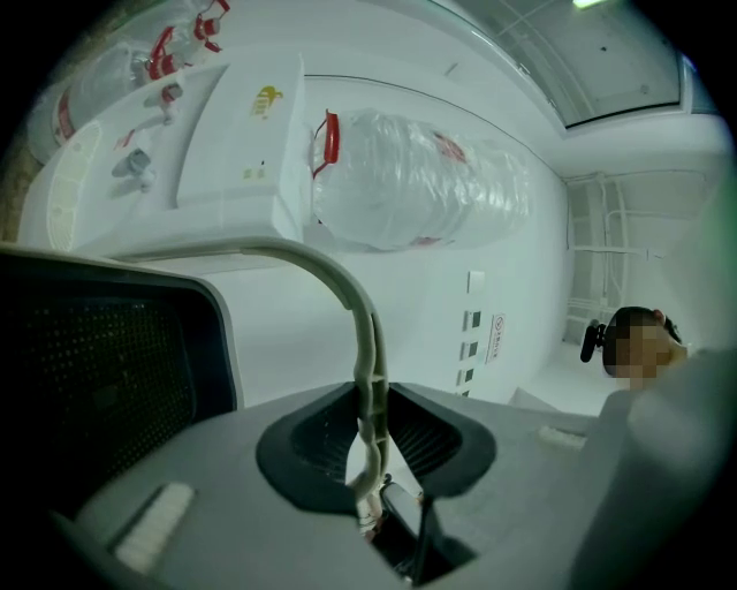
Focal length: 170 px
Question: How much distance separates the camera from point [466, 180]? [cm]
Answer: It's about 24.4cm away.

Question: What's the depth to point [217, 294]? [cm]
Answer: I'd estimate 35.6cm.

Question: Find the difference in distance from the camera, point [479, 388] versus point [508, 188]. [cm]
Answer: Roughly 49.9cm.

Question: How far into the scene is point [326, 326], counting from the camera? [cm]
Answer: I'd estimate 46.5cm.

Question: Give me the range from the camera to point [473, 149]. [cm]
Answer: 24.0cm, roughly.

